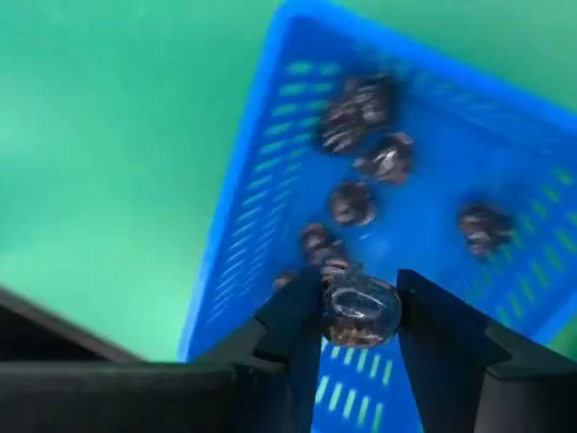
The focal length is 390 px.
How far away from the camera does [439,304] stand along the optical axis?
0.249 ft

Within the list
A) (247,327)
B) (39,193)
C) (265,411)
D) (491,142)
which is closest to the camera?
(265,411)

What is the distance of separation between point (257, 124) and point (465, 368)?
9.1 centimetres

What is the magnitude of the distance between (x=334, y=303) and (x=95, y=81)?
0.18 metres

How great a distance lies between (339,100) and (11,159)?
0.710 feet

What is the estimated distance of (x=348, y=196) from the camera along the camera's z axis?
0.18m

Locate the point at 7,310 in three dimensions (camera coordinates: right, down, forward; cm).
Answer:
(-21.7, 7.3, 32.0)

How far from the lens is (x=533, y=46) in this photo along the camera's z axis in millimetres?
127

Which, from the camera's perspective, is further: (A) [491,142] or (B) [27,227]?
(B) [27,227]

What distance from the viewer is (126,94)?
20.4cm

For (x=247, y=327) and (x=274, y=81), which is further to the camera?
(x=274, y=81)

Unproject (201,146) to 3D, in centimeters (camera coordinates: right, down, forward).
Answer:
(-4.3, -3.5, 19.8)

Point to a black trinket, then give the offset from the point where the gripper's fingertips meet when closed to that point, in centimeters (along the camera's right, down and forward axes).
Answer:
(360, 308), offset (-0.4, 0.2, -1.9)

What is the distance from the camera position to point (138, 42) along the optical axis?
0.622ft

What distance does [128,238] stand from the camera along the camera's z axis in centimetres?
24.5

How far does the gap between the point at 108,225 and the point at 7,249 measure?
0.11m

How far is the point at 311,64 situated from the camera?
0.440 ft

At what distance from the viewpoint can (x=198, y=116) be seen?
0.630ft
